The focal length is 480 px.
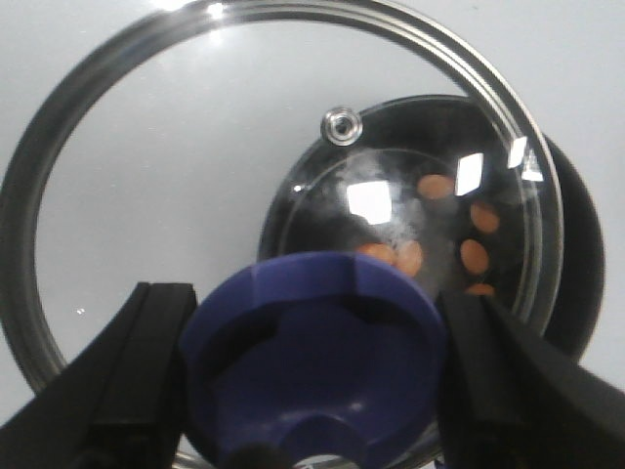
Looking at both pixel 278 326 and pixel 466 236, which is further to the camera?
pixel 466 236

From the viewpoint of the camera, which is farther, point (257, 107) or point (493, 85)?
point (257, 107)

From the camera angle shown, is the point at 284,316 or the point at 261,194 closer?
the point at 284,316

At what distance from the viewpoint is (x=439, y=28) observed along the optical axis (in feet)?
0.49

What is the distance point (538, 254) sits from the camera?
6.43 inches

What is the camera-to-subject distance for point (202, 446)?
0.09 meters

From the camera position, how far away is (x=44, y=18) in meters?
0.31

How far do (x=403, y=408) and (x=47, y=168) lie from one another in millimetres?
124

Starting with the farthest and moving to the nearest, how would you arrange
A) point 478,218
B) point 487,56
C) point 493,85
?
point 487,56 → point 478,218 → point 493,85

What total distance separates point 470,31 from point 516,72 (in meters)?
0.04

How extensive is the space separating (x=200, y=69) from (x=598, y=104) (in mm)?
271

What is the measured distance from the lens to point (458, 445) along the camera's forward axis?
0.08m

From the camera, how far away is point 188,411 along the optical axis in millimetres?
90

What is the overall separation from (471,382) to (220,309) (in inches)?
1.78

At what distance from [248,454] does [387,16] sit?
127 mm

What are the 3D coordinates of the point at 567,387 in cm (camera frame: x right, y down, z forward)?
(3.8, 2.6, 7.3)

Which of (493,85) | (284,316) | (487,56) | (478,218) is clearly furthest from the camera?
(487,56)

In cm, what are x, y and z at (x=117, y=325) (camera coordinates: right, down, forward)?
(-3.6, 2.1, 8.8)

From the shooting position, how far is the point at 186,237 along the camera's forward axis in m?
0.31

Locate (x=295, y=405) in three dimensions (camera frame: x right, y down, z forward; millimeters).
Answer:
(-3, 38, 94)

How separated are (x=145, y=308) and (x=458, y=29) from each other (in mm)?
304

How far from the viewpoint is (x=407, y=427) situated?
3.69 inches

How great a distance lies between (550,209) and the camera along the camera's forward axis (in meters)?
0.16
